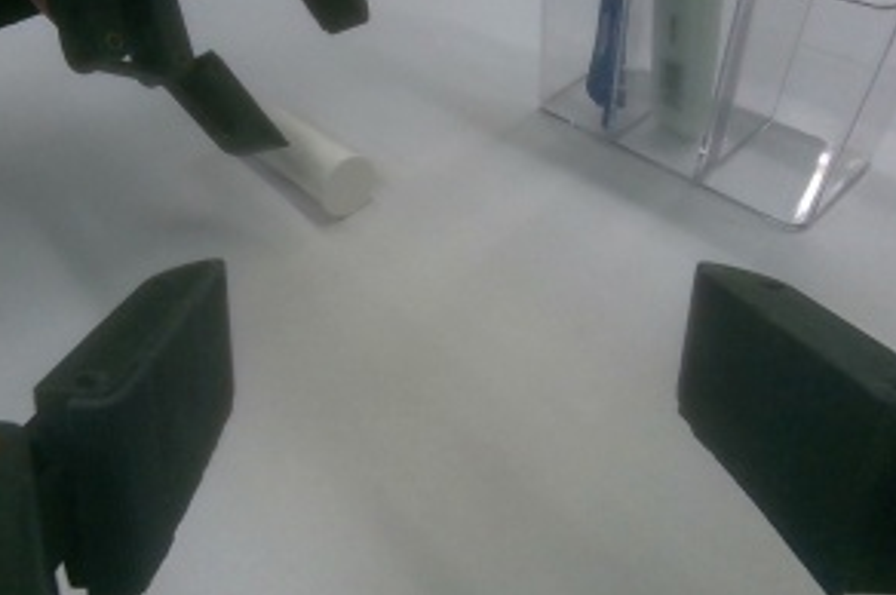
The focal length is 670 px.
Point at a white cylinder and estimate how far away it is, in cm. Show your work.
Position in the image: (317, 164)
Edge pixels: (300, 185), (329, 138)
Apparent size = √((329 − 300)² + (185 − 138)²) = 55 px
Physical size ≈ 2.2 cm
Distance from the camera = focal length × physical size / apparent size = 670 × 2.2 / 55 = 26.8 cm
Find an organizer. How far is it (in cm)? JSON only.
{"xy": [731, 53], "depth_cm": 21.9}
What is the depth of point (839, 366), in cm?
7.1
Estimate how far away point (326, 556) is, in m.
0.18
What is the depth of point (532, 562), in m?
0.17
